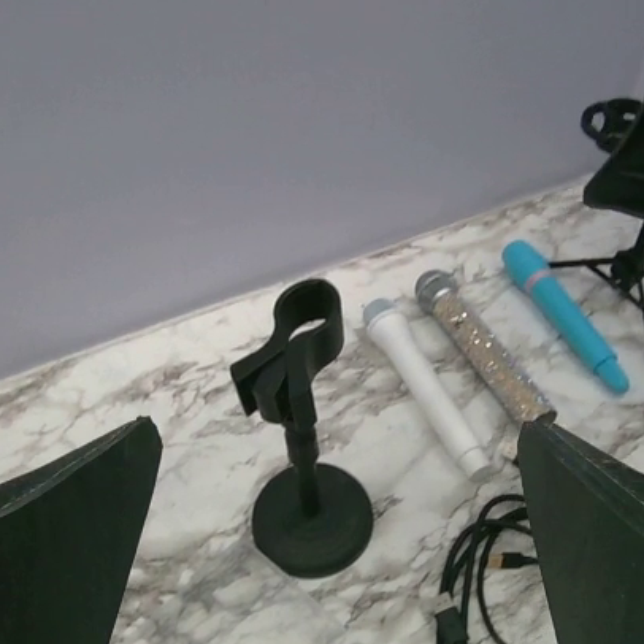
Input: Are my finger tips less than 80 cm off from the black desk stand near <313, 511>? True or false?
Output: True
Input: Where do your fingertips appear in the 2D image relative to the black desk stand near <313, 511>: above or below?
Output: Above
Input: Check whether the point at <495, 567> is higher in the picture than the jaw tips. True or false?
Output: False
